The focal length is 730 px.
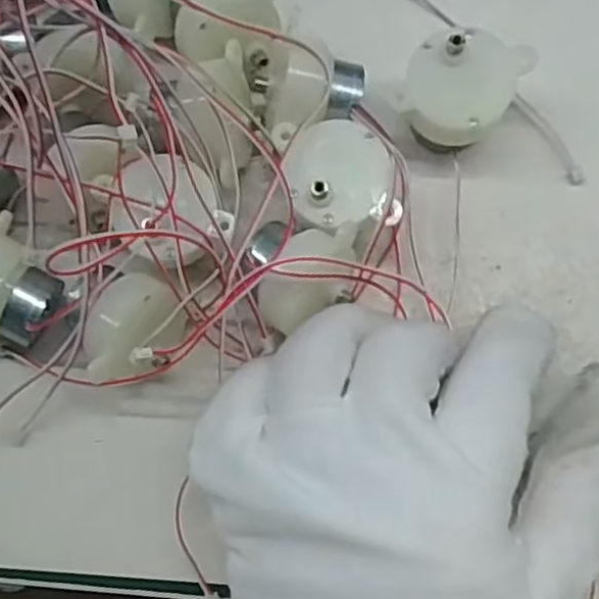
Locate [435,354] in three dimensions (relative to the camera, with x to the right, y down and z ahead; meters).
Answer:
(0.036, 0.016, 0.197)

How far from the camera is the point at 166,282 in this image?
8.48 inches

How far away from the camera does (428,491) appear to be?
0.172m

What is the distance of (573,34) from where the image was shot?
26.1 cm

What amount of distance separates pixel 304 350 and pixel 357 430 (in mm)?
28

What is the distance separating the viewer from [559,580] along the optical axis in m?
0.184

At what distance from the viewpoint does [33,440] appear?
0.760 ft

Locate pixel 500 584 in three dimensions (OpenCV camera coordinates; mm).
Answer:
(49, 70, 174)

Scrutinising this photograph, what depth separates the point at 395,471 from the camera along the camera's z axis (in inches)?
6.94

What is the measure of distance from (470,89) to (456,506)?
0.127 metres

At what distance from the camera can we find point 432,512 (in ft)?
0.560

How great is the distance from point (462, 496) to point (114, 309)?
108 mm

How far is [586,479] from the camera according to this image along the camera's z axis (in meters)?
0.186

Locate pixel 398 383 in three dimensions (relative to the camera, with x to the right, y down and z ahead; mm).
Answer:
(25, 22, 187)

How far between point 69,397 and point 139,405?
0.024 metres

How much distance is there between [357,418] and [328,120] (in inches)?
3.81

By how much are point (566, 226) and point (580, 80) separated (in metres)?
0.049

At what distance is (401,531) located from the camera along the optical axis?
170 mm
